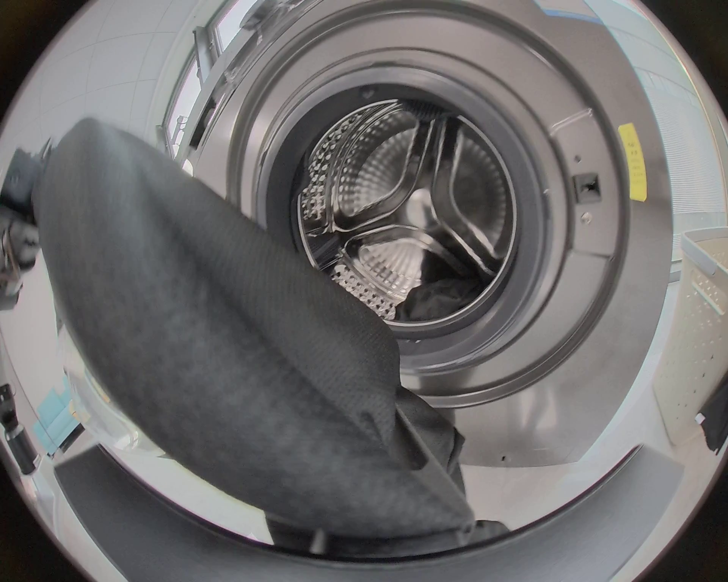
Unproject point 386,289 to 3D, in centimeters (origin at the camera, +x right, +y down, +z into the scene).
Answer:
(5.9, -0.2, 53.4)

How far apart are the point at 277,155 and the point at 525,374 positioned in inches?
14.28

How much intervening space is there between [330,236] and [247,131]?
1.168 ft

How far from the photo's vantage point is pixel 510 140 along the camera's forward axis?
9.5cm

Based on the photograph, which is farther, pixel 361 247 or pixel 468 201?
pixel 361 247

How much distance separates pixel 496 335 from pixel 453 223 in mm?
301

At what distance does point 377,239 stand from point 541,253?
1.366 ft

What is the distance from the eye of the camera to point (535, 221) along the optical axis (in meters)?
0.111

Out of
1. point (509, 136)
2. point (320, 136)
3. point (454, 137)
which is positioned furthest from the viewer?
point (454, 137)

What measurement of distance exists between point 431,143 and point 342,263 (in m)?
0.380

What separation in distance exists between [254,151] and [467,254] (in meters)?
0.438

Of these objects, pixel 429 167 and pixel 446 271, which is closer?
pixel 429 167

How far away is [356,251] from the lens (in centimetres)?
56.0

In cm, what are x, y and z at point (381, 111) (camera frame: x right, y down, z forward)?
(3.7, -38.9, 33.5)

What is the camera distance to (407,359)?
23.9cm

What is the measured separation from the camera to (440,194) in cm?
37.2

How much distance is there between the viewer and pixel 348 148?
421mm

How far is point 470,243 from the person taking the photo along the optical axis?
0.397 meters

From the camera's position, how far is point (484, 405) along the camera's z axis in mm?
204

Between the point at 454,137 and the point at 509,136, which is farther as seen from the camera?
the point at 454,137

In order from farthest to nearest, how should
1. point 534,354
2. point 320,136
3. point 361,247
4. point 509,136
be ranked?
point 361,247 > point 320,136 > point 534,354 > point 509,136

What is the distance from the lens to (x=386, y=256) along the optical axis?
516 millimetres

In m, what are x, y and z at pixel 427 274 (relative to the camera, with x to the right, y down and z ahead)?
(0.155, -0.039, 0.475)
